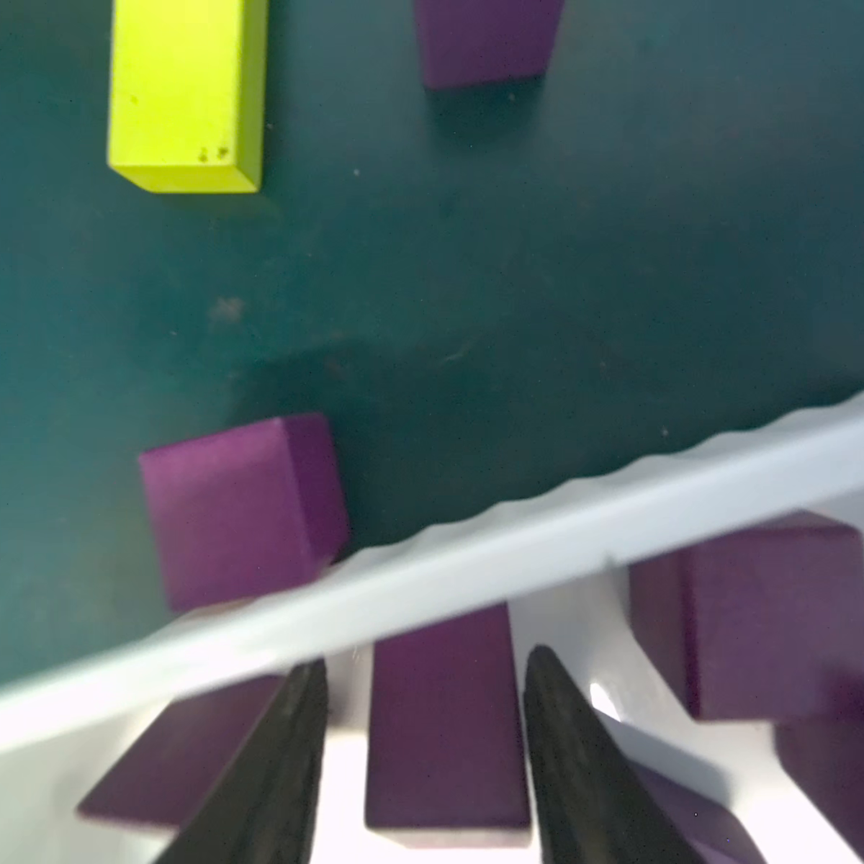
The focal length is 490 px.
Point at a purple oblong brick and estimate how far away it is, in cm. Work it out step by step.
Position in the image: (446, 763)
Edges: (371, 717), (519, 717)
Size in the image = 519 - 371 = 148 px
Real size: about 2.6 cm
Distance from the camera = focal length * real size / size in the image = 490 * 2.6 / 148 = 8.6 cm
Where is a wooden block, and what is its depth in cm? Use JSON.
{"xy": [187, 91], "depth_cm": 10.9}
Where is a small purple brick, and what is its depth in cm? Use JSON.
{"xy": [749, 607], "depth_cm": 8.1}
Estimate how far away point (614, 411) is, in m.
0.113
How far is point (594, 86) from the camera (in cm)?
11.5
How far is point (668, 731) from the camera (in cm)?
11.0
